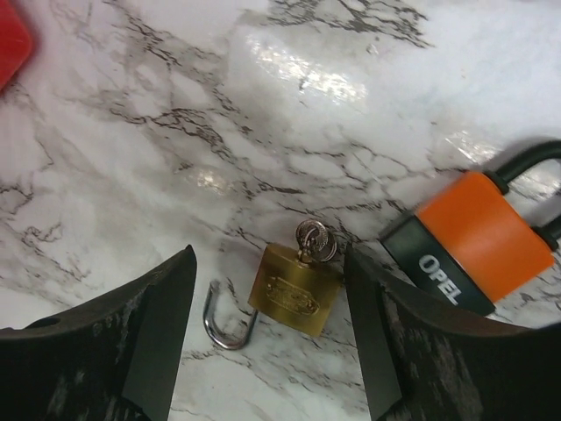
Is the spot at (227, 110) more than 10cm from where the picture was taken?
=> yes
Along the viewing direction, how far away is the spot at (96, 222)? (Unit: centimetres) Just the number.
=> 18.9
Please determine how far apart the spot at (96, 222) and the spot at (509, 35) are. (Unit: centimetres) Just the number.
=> 20.6
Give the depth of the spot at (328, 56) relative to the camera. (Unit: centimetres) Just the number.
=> 13.6
